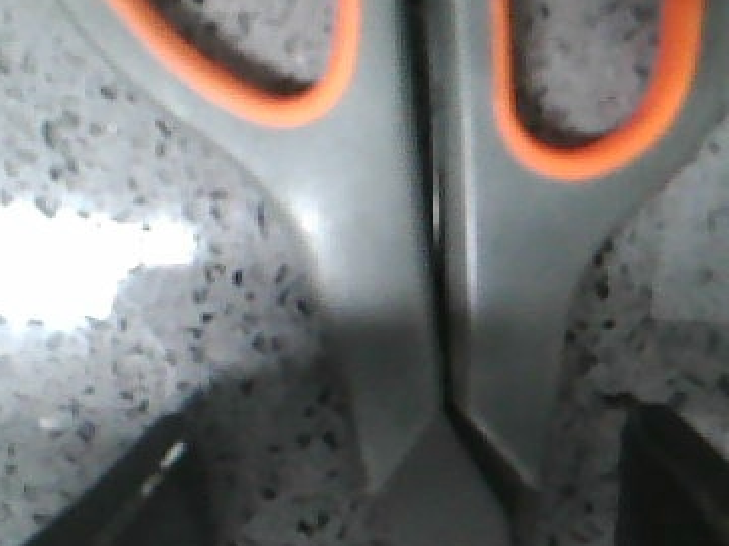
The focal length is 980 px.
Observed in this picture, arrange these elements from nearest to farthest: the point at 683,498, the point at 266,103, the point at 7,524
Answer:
the point at 683,498 < the point at 266,103 < the point at 7,524

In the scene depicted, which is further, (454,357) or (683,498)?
(454,357)

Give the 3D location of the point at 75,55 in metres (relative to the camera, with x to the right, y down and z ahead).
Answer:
(-0.035, -0.027, 0.122)

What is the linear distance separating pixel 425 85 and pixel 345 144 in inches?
0.48

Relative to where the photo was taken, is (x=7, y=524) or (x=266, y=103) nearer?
(x=266, y=103)

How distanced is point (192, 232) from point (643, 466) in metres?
0.06

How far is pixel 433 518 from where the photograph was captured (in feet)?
0.41

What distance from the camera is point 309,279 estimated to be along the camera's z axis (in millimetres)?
120

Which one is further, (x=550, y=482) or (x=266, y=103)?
(x=550, y=482)

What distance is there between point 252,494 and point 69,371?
2.9 centimetres

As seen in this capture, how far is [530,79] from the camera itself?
0.12 meters

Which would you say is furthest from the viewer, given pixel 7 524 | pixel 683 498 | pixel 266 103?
pixel 7 524

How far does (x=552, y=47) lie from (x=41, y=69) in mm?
63

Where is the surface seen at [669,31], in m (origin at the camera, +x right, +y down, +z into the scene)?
(0.036, -0.029, 0.114)

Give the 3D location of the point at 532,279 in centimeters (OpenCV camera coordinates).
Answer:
(2.1, 0.1, 11.9)

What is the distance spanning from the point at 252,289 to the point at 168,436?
0.03m

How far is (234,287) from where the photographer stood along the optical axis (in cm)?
12.9

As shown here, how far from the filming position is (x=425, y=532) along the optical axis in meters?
0.13

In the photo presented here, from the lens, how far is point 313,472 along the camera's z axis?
0.13 metres

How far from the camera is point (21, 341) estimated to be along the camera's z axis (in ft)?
0.42

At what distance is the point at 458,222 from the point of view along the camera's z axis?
117 millimetres

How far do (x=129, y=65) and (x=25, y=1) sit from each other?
0.063ft

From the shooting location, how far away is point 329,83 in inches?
4.46
